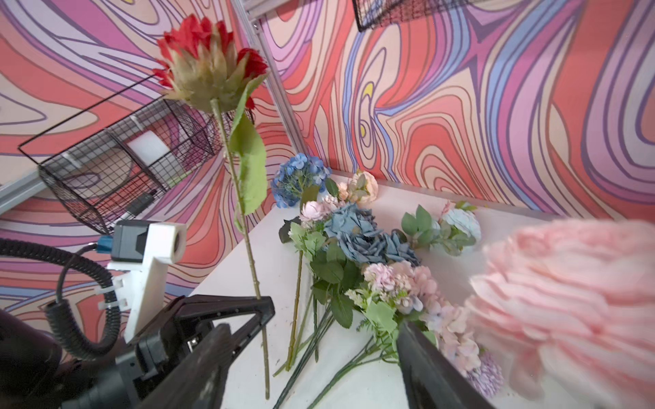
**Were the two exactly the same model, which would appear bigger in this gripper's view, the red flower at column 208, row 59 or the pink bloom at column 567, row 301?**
the pink bloom

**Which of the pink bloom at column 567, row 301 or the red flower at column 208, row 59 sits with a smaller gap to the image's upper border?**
the red flower

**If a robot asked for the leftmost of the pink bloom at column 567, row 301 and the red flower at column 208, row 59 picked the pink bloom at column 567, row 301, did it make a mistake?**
yes

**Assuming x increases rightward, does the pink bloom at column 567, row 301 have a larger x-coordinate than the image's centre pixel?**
yes

